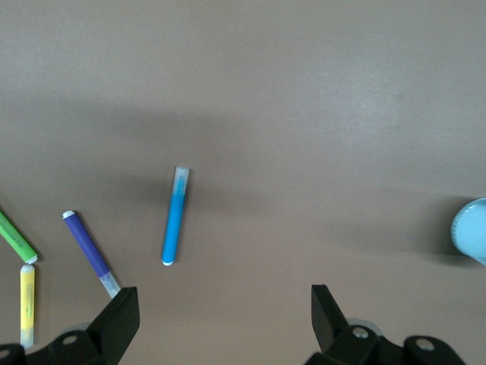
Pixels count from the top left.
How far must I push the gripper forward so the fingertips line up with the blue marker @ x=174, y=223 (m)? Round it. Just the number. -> 0.21
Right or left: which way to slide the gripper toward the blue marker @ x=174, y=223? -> left
